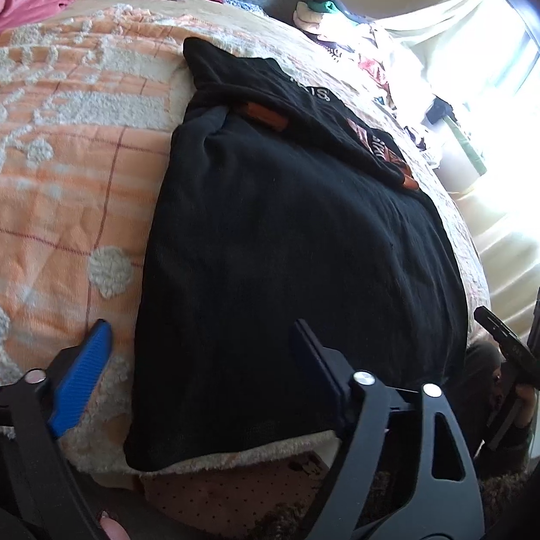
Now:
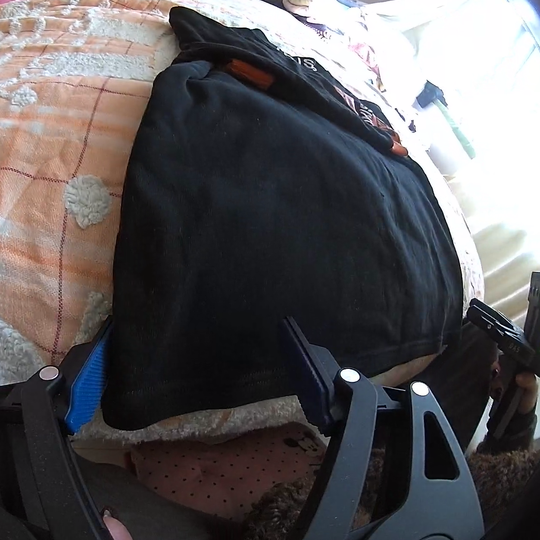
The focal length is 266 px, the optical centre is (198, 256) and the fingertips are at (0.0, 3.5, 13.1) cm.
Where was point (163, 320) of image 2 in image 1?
[181, 384]
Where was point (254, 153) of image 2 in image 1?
[269, 216]
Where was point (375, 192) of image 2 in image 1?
[385, 243]
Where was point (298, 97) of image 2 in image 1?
[312, 138]
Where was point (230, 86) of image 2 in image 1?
[246, 140]
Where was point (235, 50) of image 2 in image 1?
[250, 93]
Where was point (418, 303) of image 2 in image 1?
[421, 346]
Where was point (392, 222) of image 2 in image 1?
[400, 269]
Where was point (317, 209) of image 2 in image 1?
[327, 270]
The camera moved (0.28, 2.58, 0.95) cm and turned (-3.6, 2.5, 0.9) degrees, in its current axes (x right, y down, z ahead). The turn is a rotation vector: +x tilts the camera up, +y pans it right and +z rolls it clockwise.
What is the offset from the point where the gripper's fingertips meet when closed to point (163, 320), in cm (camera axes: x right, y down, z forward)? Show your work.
Match in image 1: (181, 384)
Lens distortion: too large to triangulate
Estimated depth ≈ 10.1 cm
Right of the camera = (x - centre x) · depth / focal length = (163 - 198) · 10.1 / 266 = -1.3 cm
Down from the camera = (y - centre y) · depth / focal length = (320 - 256) · 10.1 / 266 = 2.4 cm
From the fingertips = (right, down, depth) - fingertips = (-1.3, 2.4, 10.1) - (0.0, 3.5, 13.1) = (-1.3, -1.1, -3.0) cm
Between the fingers? maybe
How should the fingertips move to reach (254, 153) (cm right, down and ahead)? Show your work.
Match in image 1: (269, 216)
Lens distortion: too large to triangulate
Estimated depth ≈ 13.6 cm
Right of the camera ≈ 3.1 cm
Down from the camera ≈ -5.6 cm
From the fingertips = (right, down, depth) - fingertips = (3.1, -5.6, 13.6) - (0.0, 3.5, 13.1) = (3.1, -9.1, 0.5) cm
Between the fingers? no
